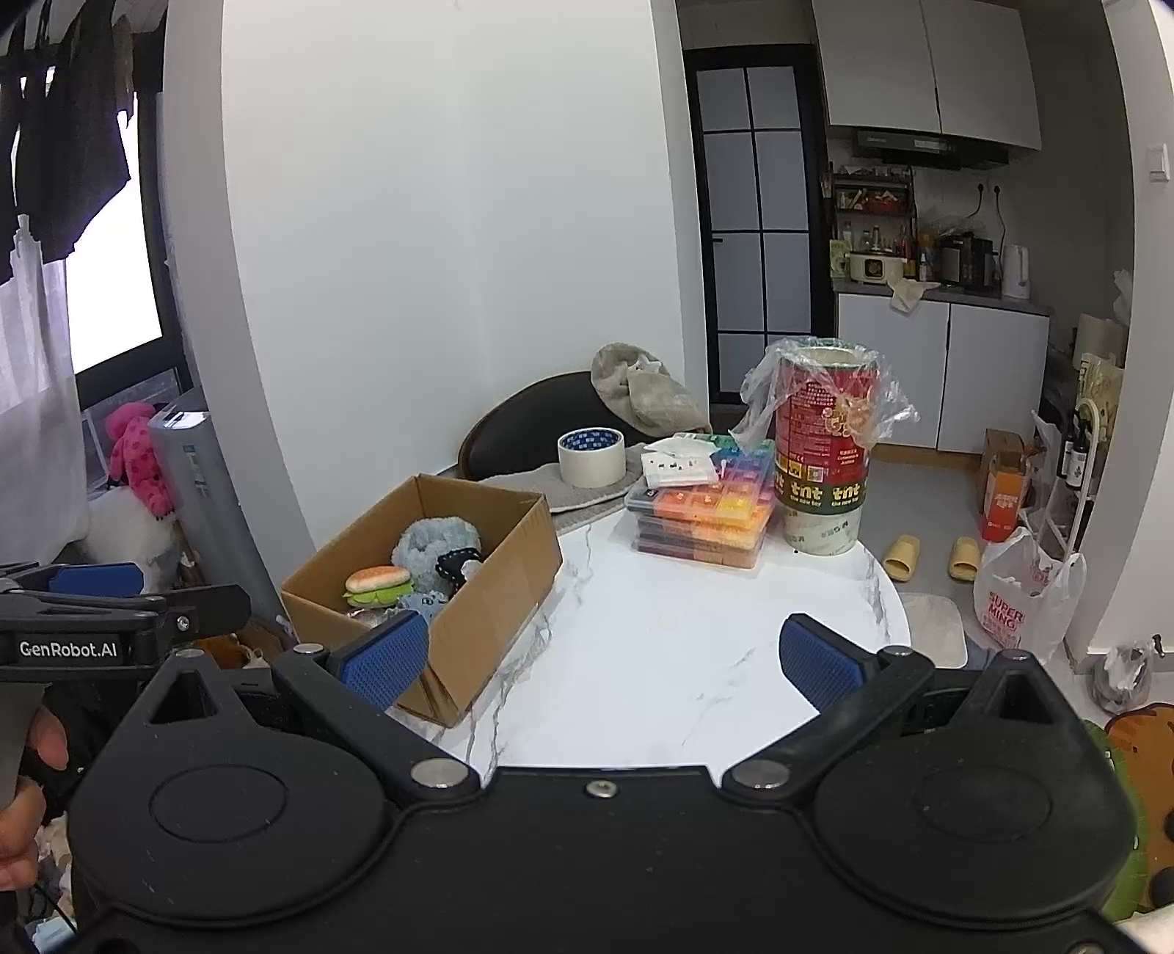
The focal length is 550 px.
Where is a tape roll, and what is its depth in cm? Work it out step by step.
Pixel: (588, 452)
Edges: (559, 460), (624, 455)
Size in pixels = sqrt((624 - 559)^2 + (460 - 455)^2) = 65 px
Physical size: about 8.2 cm
Distance from the camera = focal length * physical size / size in pixels = 550 * 8.2 / 65 = 69.4 cm
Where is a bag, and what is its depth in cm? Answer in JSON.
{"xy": [1025, 591], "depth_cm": 105.2}
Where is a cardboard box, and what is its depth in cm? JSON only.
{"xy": [470, 637], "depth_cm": 37.8}
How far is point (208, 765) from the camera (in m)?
0.045
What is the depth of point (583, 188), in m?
0.995
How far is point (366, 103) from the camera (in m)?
0.754
